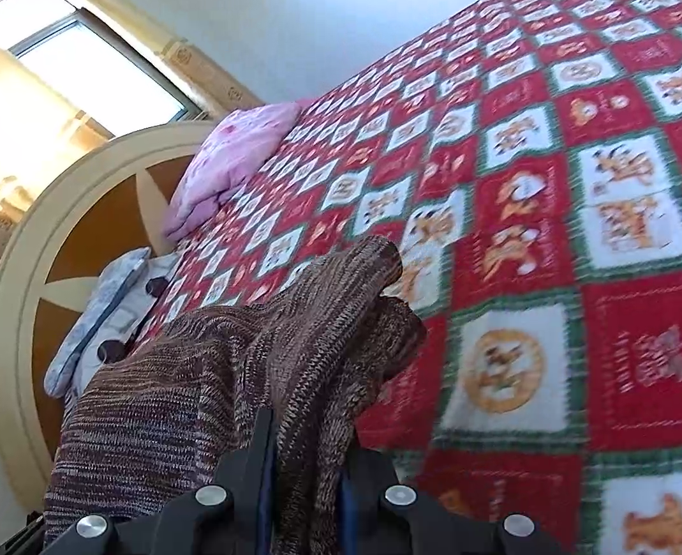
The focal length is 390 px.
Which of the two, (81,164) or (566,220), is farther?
(81,164)

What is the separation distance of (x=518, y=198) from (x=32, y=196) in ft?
5.011

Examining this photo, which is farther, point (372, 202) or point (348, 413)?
point (372, 202)

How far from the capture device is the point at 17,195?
1046 millimetres

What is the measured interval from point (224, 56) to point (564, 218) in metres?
2.083

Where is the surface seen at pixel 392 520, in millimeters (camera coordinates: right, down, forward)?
(12, 49, 68)

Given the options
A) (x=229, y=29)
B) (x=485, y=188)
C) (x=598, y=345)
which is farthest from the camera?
(x=229, y=29)

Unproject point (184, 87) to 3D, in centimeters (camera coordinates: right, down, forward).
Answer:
(-73.9, -95.5, 165.9)

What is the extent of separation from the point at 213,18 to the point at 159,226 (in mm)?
1198

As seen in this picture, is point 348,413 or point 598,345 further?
point 598,345

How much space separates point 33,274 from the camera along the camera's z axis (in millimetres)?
1014

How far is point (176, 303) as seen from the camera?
0.846 meters

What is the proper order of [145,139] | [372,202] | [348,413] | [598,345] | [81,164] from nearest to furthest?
[348,413], [598,345], [372,202], [81,164], [145,139]

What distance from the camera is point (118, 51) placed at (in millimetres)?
1554

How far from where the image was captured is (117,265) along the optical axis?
39.94 inches

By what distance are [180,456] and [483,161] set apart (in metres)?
0.368

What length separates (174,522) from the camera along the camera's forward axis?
60 mm

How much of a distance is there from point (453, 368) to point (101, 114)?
185.6cm

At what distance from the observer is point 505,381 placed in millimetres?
200

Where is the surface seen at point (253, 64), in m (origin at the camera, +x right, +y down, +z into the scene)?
(-0.429, -1.140, 1.821)

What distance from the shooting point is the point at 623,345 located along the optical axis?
0.162m

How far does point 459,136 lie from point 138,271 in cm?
93.5

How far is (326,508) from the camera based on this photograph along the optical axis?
92mm
